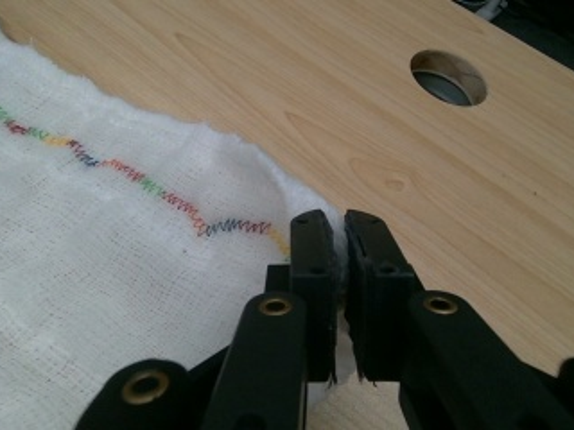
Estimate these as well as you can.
farther item, the spot at pixel <305, 275> vs the spot at pixel <78, 341>: the spot at pixel <78, 341>
camera range to the spot at pixel <553, 344>: 151mm
line length the spot at pixel <305, 275> to the spot at pixel <20, 126>: 149mm
farther item, the spot at pixel <113, 138> vs the spot at pixel <531, 149>: the spot at pixel <531, 149>
est. distance the spot at pixel <553, 344> to the spot at pixel <113, 138>: 197mm
closer to viewer the spot at pixel <201, 70> vs the spot at pixel <20, 126>: the spot at pixel <20, 126>
distance between the spot at pixel <78, 341> and the spot at pixel <201, 70>: 143mm
